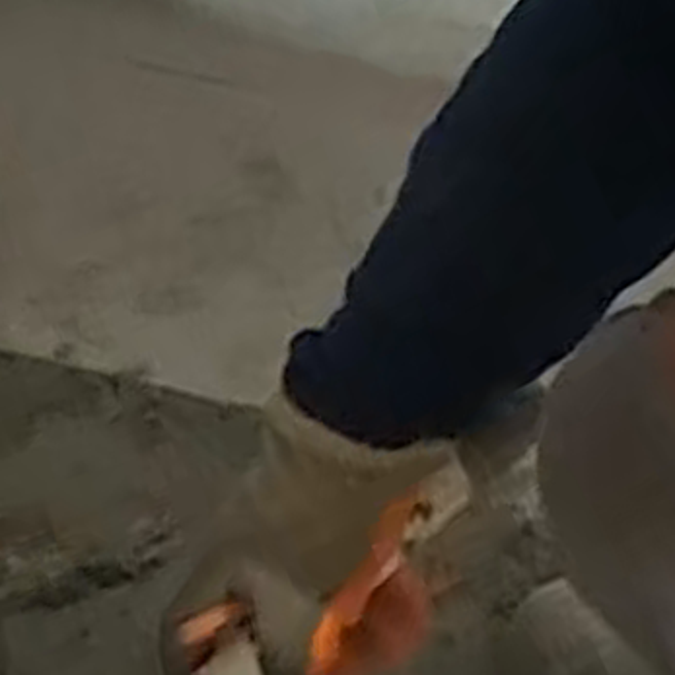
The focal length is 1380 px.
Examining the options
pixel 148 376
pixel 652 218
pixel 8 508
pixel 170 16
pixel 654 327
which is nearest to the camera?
pixel 654 327

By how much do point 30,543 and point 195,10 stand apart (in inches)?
21.13

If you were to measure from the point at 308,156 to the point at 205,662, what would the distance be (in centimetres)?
52.3

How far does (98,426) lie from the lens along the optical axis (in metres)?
0.84

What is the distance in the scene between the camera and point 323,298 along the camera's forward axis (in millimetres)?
953

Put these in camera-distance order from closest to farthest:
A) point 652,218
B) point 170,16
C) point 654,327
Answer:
point 654,327 < point 652,218 < point 170,16

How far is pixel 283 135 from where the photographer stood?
104.7 cm

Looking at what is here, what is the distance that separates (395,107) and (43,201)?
27.2 centimetres

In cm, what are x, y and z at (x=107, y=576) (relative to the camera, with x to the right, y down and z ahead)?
(-12.7, 13.2, 77.1)

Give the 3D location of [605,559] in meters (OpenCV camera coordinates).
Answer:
(0.069, 0.057, 0.377)

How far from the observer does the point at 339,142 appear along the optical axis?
1.04m

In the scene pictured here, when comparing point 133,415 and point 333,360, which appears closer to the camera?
point 333,360

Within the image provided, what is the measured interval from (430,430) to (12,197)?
54.3 cm

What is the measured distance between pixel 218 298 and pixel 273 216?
8.2cm

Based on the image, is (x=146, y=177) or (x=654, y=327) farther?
(x=146, y=177)

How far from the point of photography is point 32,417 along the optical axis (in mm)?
844

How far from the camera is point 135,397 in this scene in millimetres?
871

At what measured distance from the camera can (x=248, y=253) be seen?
3.221ft

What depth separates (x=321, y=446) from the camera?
1.750 feet

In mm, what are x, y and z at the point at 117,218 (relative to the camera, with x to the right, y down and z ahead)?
(-160, -86, 999)

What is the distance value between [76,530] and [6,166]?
361 millimetres

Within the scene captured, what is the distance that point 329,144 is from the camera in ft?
3.41

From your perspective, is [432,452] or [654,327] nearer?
[654,327]
